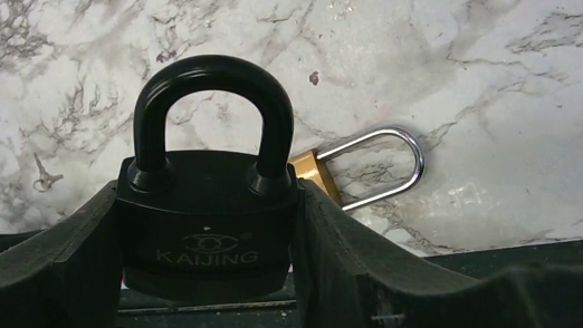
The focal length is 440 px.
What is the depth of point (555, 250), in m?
0.249
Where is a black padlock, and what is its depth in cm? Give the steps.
Pixel: (206, 215)
Opposite edges: (118, 179), (295, 179)
Size in the image = 295 - 118 = 177 px
Actual size ~ 5.2 cm
Depth = focal length * actual size / size in the image = 440 * 5.2 / 177 = 12.9 cm
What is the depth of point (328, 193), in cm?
30.7
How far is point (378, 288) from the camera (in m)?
0.063
